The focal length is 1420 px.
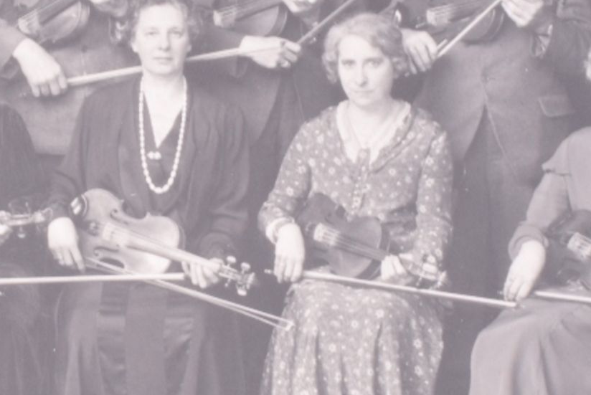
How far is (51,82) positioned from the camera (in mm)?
4107

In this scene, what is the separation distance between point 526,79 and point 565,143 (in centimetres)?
31

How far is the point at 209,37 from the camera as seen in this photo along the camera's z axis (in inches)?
165

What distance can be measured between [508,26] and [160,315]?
1.33 meters

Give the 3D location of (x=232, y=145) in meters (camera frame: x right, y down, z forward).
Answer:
(-0.18, -0.15, 4.09)

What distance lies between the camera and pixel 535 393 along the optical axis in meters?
3.63

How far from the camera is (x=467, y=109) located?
421 centimetres

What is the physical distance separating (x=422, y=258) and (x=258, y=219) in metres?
0.53

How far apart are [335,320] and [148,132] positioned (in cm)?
79

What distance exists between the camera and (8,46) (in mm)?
4115

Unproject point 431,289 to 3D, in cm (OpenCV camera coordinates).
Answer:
(35, 24, 373)

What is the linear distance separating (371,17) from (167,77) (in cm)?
61

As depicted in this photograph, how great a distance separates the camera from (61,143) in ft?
14.0

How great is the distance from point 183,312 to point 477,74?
3.69 ft

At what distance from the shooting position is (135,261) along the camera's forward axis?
12.7 ft

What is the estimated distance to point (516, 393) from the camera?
3643 mm

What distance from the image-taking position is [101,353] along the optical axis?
3832 mm

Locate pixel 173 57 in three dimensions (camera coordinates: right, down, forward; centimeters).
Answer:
(-34, -39, 396)

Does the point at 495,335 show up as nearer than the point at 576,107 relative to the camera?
Yes

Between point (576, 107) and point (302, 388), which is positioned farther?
point (576, 107)

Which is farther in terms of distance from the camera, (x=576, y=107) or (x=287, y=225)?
(x=576, y=107)
